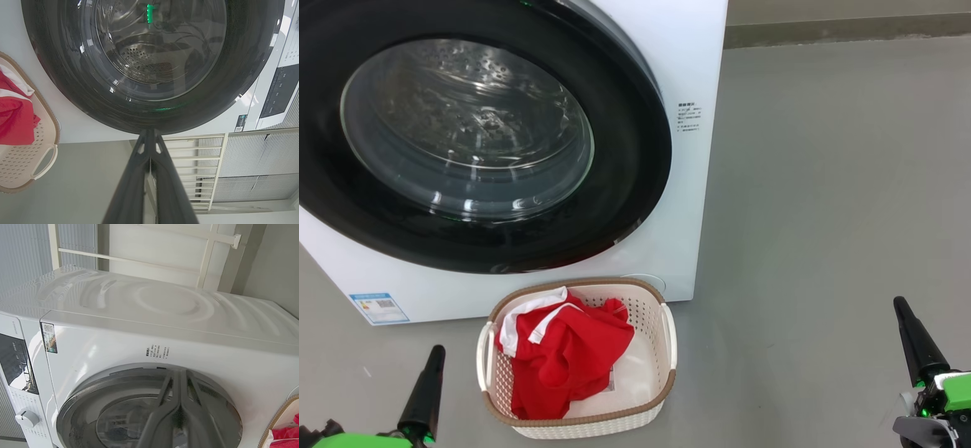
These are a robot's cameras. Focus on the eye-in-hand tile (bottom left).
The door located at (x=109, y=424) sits 0.55 m from the camera.
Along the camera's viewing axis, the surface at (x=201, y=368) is 0.43 m out.
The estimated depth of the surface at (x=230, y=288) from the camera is 1.14 m.
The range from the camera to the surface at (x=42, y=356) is 0.44 m.
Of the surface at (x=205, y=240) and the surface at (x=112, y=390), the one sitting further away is the surface at (x=205, y=240).
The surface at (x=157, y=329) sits 0.43 m from the camera.
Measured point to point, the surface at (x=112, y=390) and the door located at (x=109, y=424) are 0.17 m apart.
